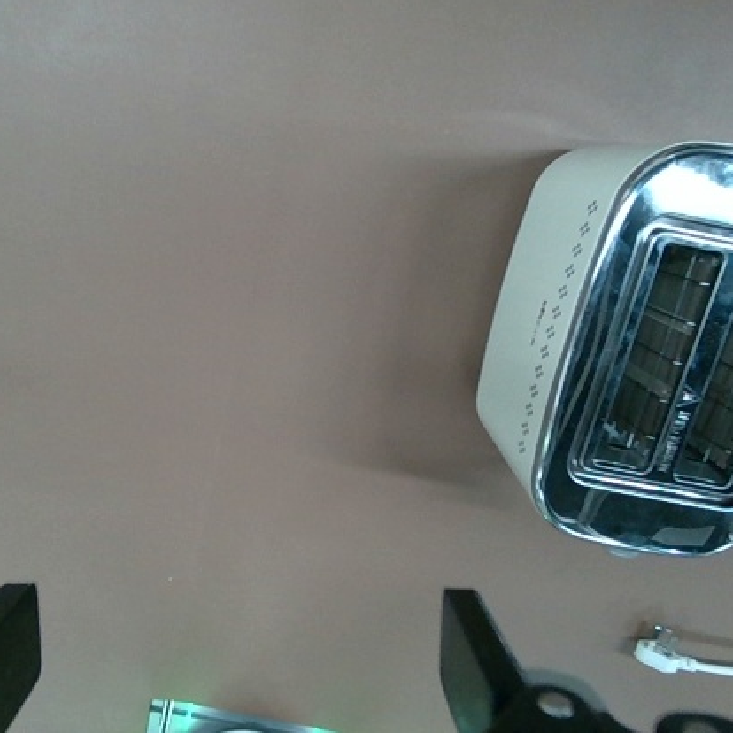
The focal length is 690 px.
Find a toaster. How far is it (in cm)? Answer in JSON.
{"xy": [670, 319], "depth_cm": 42.4}
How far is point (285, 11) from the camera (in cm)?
51.9
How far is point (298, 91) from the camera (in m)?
0.534
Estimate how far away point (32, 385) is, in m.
0.604
